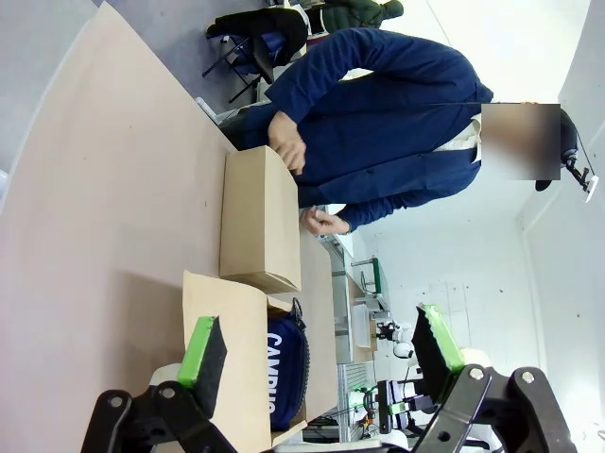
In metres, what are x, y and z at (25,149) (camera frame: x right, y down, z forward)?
(-0.261, -0.077, 0.240)

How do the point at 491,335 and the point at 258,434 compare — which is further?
the point at 491,335

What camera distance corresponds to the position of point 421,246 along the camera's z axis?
4.048 meters

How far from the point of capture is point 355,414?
6.672ft

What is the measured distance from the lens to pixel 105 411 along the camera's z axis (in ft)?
0.251

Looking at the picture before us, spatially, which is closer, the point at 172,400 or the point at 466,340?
the point at 172,400

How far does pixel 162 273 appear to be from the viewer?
0.422 metres

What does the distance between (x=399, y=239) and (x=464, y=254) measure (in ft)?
2.796

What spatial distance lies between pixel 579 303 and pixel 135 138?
324.0cm

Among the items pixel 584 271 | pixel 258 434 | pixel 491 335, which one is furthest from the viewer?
pixel 491 335

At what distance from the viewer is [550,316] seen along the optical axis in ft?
8.900

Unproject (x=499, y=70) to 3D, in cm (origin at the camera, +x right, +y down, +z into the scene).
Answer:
(172.4, -141.0, 241.4)

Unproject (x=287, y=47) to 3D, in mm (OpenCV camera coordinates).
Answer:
(-101, -1292, 2170)

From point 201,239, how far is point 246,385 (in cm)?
23.6

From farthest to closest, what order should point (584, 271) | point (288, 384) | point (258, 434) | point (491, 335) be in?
point (491, 335)
point (584, 271)
point (288, 384)
point (258, 434)

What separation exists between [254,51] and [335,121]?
1.585 metres

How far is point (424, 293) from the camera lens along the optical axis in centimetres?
377.9

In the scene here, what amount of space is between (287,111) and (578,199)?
290.2 centimetres

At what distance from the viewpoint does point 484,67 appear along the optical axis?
96.23 inches

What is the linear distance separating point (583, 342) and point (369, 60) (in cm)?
290.8

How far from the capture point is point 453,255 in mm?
3820

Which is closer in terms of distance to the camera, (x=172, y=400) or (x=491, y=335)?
(x=172, y=400)

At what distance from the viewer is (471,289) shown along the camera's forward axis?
3552 millimetres
